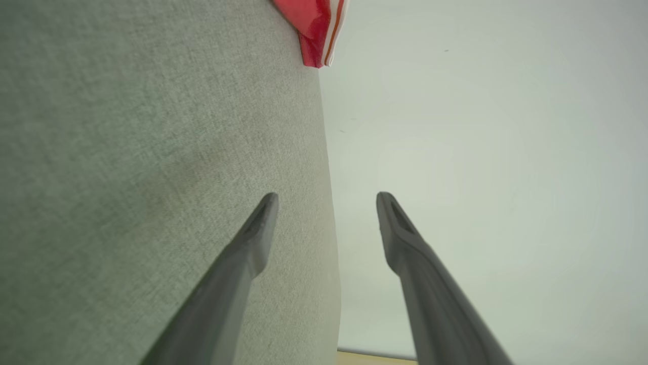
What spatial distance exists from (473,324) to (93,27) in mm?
147

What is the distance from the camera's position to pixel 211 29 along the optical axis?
0.470 feet

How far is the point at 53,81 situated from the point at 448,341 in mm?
133

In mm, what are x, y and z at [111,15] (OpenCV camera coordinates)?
(-81, -61, 91)

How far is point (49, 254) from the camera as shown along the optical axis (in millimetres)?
74

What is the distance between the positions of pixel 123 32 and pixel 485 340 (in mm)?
153

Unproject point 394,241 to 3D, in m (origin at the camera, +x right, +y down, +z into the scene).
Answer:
(0.022, 0.021, 0.077)

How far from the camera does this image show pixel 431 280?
6.3 centimetres

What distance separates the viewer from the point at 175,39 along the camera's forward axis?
0.119 meters

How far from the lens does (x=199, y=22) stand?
134 millimetres

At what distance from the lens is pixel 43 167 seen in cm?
7.5

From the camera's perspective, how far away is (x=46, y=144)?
0.245 feet

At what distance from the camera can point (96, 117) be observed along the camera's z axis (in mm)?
88

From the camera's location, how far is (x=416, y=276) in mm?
66

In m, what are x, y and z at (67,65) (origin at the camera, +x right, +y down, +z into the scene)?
(-0.085, -0.037, 0.079)
